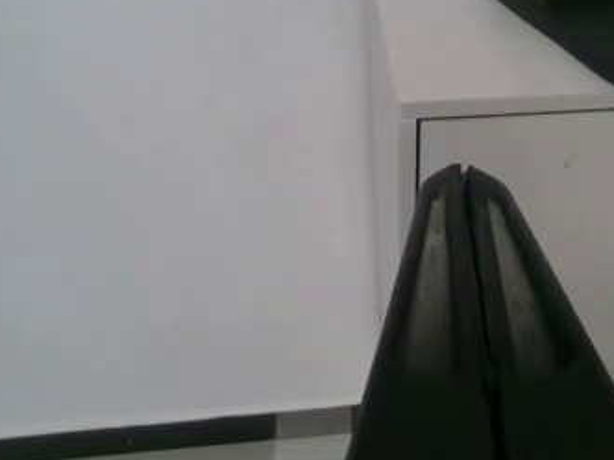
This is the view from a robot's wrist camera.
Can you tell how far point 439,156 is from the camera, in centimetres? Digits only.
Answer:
21.7
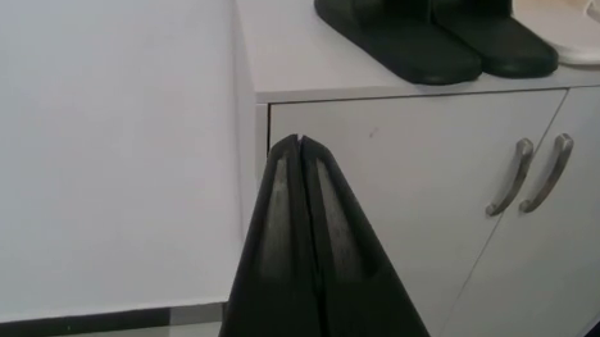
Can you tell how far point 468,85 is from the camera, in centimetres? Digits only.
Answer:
23.4
